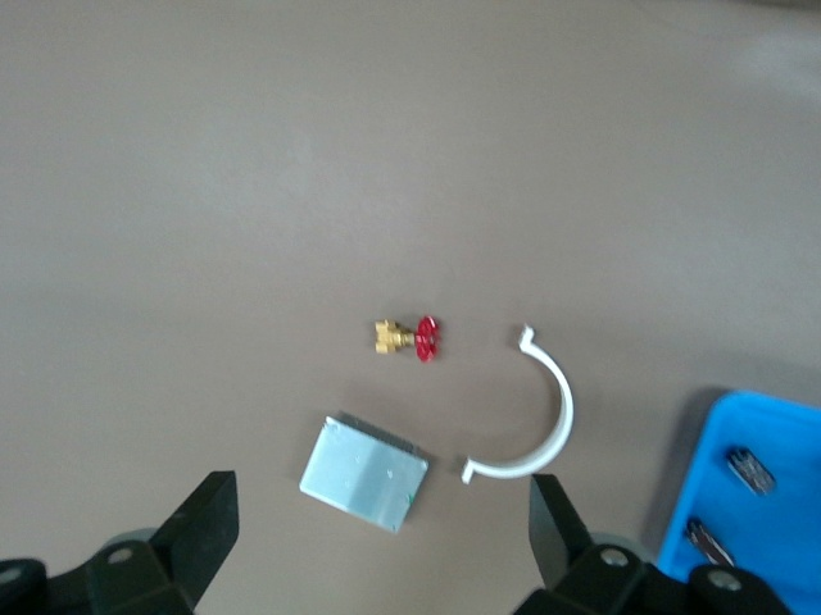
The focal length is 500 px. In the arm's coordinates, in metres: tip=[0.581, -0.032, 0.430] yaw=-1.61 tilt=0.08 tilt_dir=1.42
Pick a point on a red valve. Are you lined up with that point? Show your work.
Red valve: pixel (426, 336)
Spot straight below the gripper: (435, 339)
Error right in the picture ≈ -0.009 m
Error up in the picture ≈ 0.006 m
Picture right, in the arm's axes = (cos(yaw), sin(yaw)) = (cos(-1.61), sin(-1.61)) = (-0.039, -0.999)
Picture up, in the arm's axes = (-sin(yaw), cos(yaw)) = (0.999, -0.039)
Move = error right · picture right + error up · picture up = -0.009 · (-0.039, -0.999) + 0.006 · (0.999, -0.039) = (0.006, 0.009) m
Target = tip + move = (0.581, -0.032) + (0.006, 0.009) = (0.587, -0.023) m
Length of the move = √(0.006² + 0.009²) = 0.011 m
Lined up (within 0.02 m)? 0.011 < 0.02, so yes
